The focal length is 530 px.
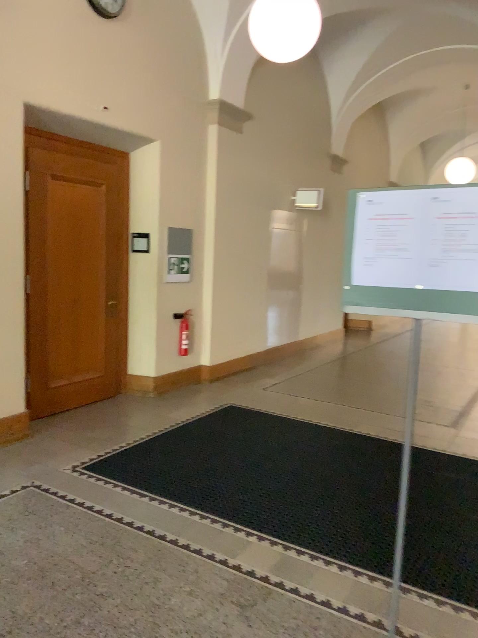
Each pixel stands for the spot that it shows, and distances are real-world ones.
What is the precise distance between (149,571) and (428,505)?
1869 mm

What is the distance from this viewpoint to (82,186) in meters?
4.98

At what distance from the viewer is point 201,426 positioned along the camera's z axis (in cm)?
480

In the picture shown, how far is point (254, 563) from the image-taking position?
2754mm

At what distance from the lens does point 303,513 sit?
10.8 feet

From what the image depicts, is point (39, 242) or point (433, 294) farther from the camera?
point (39, 242)

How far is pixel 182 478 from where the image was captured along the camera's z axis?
3711mm

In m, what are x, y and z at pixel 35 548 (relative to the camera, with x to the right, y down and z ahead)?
(-1.07, 1.24, 2.79)

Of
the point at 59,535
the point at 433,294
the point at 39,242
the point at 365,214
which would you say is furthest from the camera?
the point at 39,242

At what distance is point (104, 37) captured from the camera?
15.2 feet

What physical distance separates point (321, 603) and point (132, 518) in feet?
4.03

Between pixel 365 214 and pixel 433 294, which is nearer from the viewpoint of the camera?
pixel 433 294

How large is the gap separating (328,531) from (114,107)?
12.7ft

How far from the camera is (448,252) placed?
155 centimetres

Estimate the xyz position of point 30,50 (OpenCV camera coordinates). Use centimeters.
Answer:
(-157, -198, 401)

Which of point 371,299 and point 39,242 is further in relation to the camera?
point 39,242

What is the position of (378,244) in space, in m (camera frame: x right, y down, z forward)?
(0.44, -0.21, 1.66)

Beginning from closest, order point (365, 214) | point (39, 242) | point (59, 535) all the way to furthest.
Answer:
point (365, 214)
point (59, 535)
point (39, 242)

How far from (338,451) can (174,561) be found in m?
1.98

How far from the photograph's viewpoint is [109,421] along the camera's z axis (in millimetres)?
4859

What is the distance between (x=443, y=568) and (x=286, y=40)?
334 centimetres

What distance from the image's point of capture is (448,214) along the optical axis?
5.07 feet

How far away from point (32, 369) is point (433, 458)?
3.42m
